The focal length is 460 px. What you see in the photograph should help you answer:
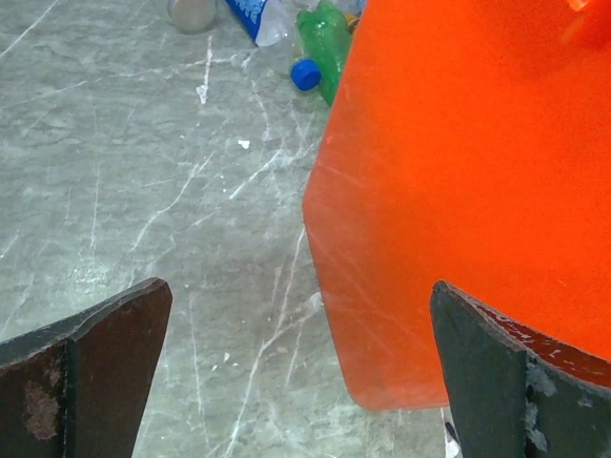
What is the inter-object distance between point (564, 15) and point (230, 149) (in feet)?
1.25

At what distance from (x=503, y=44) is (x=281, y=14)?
1.361ft

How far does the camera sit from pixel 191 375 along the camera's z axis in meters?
0.37

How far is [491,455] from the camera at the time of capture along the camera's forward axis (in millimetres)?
96

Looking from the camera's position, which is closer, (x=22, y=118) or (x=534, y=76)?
(x=534, y=76)

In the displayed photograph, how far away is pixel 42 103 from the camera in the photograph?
0.45 metres

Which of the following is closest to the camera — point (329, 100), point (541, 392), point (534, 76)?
point (541, 392)

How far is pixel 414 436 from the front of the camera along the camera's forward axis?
15.29 inches

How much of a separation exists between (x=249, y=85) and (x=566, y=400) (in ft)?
1.65

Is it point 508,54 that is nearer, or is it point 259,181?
point 508,54

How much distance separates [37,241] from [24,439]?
1.200ft

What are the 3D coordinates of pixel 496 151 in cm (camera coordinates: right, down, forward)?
(6.9, -2.8, 16.3)

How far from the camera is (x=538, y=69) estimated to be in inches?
5.44

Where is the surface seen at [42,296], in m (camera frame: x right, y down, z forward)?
(-0.215, 0.056, 0.374)

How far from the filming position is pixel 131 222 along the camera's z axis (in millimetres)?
419

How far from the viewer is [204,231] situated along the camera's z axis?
1.413ft

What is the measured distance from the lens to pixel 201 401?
365 mm

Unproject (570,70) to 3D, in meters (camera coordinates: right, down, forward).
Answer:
(0.076, -0.045, 0.128)

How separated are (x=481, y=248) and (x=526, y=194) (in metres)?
0.04

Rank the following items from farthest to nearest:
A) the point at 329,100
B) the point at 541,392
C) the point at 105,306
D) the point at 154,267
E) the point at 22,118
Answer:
the point at 329,100, the point at 22,118, the point at 154,267, the point at 105,306, the point at 541,392

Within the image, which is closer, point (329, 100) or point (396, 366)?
point (396, 366)

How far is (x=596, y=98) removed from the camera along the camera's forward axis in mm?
122

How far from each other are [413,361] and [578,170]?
166 mm
